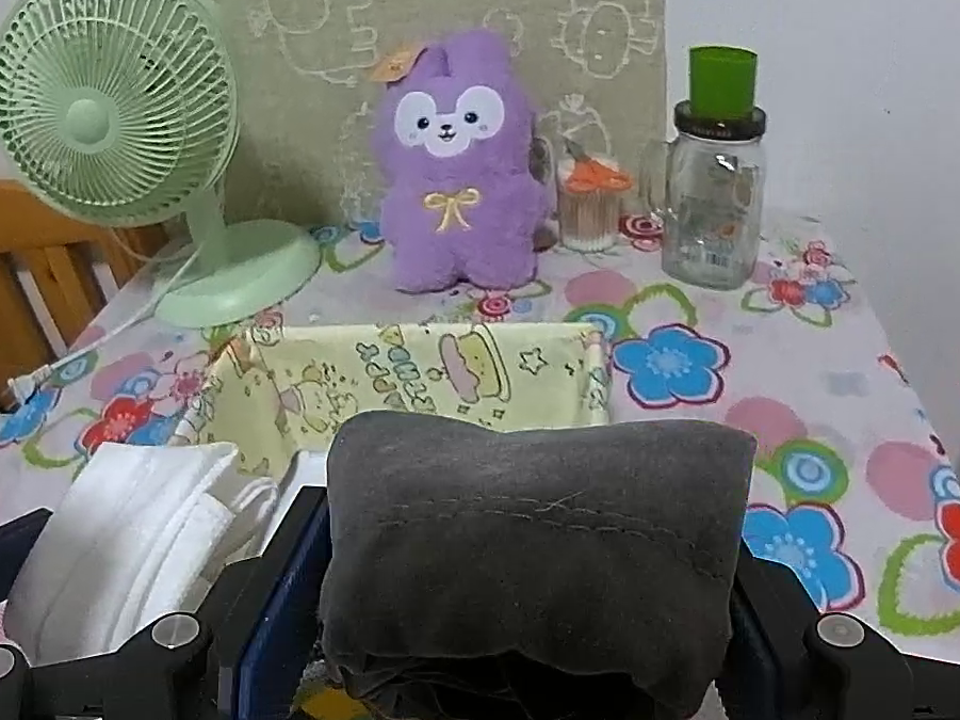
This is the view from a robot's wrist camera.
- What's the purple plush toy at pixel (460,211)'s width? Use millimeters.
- About 120 mm, judging by the image.
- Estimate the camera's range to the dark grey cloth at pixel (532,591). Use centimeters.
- The camera is 8.1 cm from the dark grey cloth at pixel (532,591).
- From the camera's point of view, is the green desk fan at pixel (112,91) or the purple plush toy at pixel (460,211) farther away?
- The purple plush toy is further away.
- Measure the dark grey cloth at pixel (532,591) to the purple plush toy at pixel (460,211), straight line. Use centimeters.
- About 44.5 cm apart.
